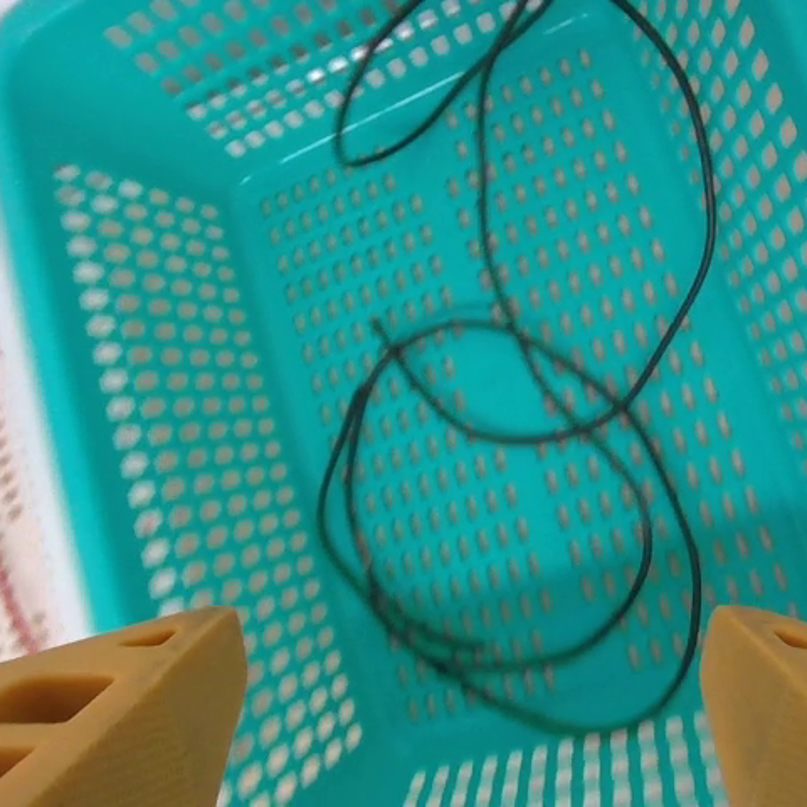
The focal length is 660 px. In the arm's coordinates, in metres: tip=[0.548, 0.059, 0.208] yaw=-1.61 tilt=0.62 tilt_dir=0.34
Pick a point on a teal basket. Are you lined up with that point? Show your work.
Teal basket: pixel (19, 253)
Going straight down, the gripper lands at: (591, 528)
Error right in the picture ~ -0.186 m
Error up in the picture ~ 0.099 m
Picture right, in the arm's axes = (cos(yaw), sin(yaw)) = (cos(-1.61), sin(-1.61)) = (-0.039, -0.999)
Picture up, in the arm's axes = (-sin(yaw), cos(yaw)) = (0.999, -0.039)
Move = error right * picture right + error up * picture up = -0.186 * (-0.039, -0.999) + 0.099 * (0.999, -0.039) = (0.106, 0.182) m
Target = tip + move = (0.548, 0.059) + (0.106, 0.182) = (0.654, 0.241) m
Length of the move = sqrt(0.106**2 + 0.182**2) = 0.211 m
Lined up (within 0.02 m)? 0.211 >= 0.02, so no
